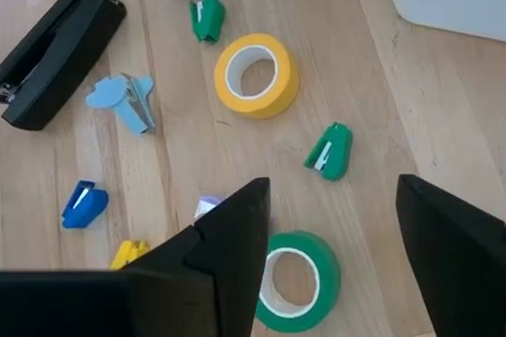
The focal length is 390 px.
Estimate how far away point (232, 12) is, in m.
0.332
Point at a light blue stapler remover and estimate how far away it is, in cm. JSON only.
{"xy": [120, 93], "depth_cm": 30.0}
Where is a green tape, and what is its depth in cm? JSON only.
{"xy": [285, 317], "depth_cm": 24.1}
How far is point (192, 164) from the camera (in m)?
0.313
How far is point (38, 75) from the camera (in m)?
0.341
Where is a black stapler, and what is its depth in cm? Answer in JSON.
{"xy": [33, 81], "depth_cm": 34.1}
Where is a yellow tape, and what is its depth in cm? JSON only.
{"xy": [255, 47], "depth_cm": 29.1}
